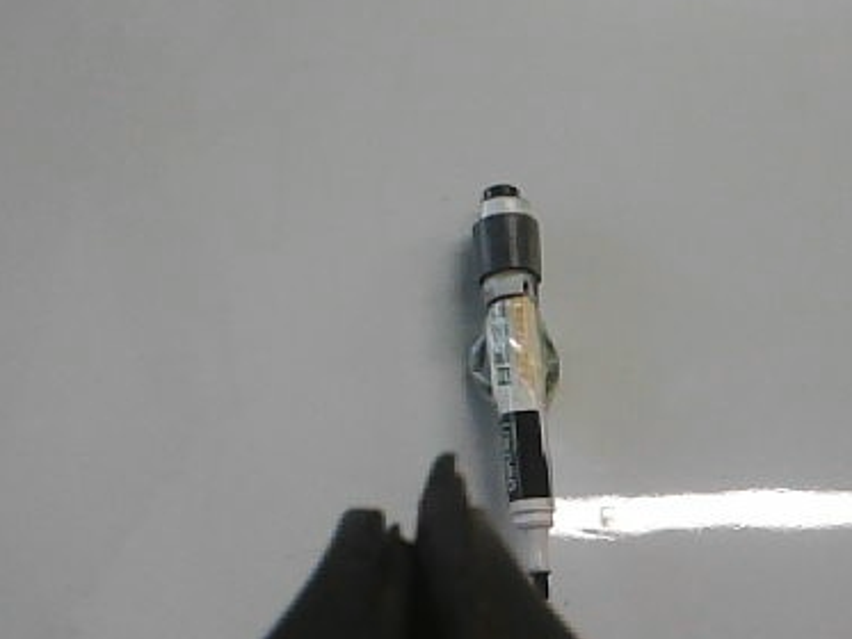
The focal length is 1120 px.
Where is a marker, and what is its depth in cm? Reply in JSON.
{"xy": [510, 352], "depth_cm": 36.4}
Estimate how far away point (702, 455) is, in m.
0.379
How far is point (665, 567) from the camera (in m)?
0.370
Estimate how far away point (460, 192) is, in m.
0.404
